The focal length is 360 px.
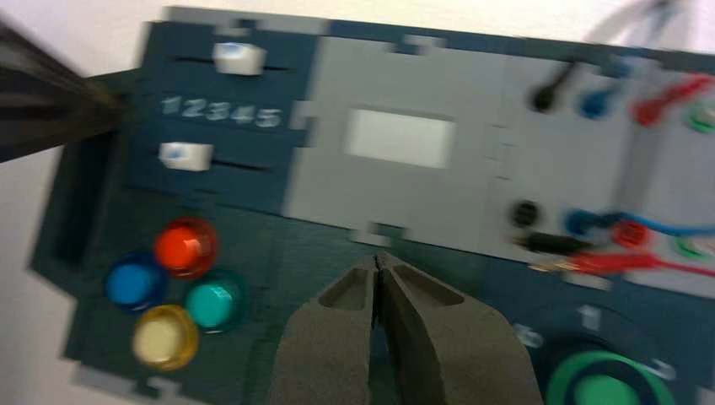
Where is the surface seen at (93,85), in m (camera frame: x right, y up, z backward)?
(-0.143, 0.063, -0.194)

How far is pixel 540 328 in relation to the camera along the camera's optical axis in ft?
0.524

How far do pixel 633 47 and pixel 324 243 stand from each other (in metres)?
0.175

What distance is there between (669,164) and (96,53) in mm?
318

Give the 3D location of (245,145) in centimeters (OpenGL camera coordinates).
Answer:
(-5.9, 2.9, -19.1)

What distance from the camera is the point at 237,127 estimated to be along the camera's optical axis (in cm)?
19.3

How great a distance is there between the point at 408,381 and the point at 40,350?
0.725 feet

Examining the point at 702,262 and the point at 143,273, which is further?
the point at 143,273

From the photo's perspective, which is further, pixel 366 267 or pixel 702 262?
pixel 702 262

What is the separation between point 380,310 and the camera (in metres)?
0.128

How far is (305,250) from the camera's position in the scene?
18.0cm

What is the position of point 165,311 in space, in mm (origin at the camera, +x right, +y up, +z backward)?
(-98, -57, -184)

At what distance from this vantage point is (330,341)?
0.072 meters

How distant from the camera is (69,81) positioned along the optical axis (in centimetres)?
17.4

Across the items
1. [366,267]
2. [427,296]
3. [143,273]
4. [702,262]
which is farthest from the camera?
[143,273]

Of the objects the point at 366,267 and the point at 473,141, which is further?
the point at 473,141

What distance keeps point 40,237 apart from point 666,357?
0.320 meters

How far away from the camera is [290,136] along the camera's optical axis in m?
0.188

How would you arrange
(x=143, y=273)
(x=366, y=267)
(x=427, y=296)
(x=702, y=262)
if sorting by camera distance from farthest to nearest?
(x=143, y=273) → (x=702, y=262) → (x=366, y=267) → (x=427, y=296)

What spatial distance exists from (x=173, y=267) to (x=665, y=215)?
232mm

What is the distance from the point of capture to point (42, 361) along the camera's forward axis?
0.201 meters

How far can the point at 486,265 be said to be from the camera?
0.546ft

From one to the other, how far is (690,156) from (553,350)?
0.106 m
